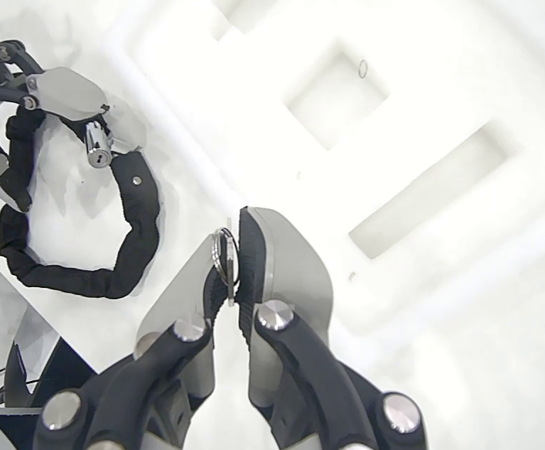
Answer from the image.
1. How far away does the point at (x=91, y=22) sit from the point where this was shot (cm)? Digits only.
30.5
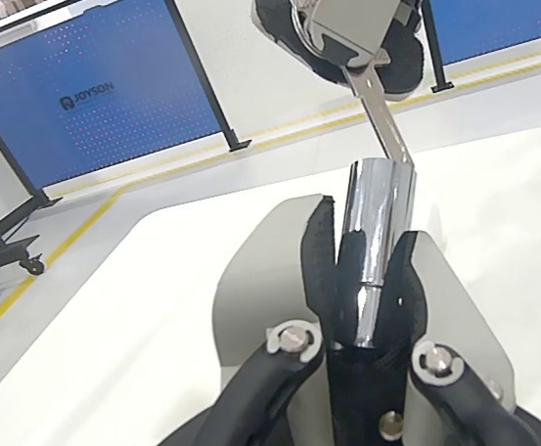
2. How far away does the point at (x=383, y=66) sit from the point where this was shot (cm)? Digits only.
14.9
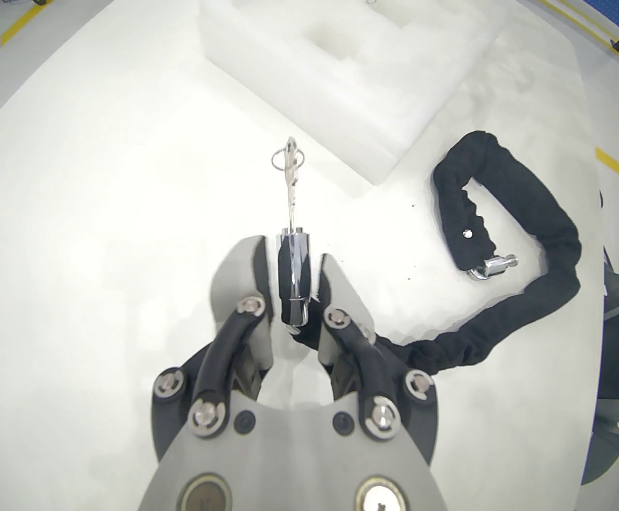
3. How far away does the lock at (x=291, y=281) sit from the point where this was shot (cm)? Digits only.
11.8
